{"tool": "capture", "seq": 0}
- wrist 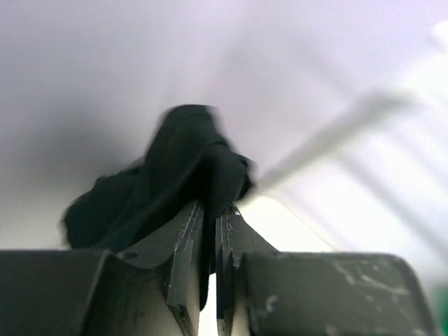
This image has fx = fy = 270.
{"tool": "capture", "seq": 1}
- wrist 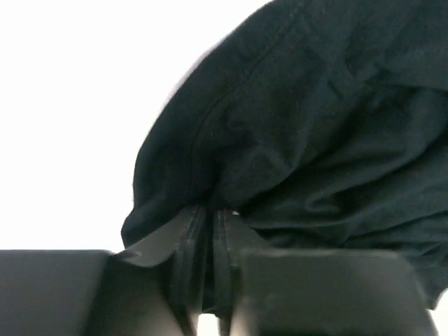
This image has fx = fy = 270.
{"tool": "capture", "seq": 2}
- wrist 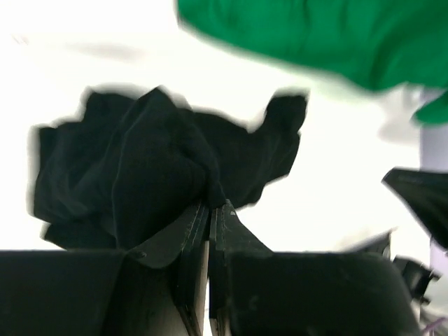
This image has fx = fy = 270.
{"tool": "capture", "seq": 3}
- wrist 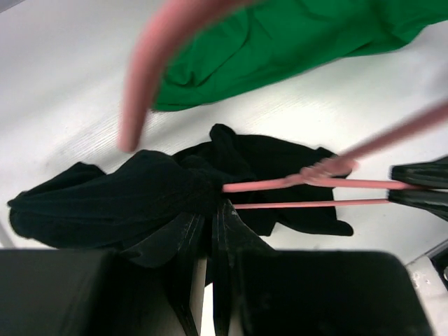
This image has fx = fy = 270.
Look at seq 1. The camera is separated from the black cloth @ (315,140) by 13.4 cm.
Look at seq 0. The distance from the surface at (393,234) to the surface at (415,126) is 29.1 cm.
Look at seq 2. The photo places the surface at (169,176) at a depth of 12.6 cm.
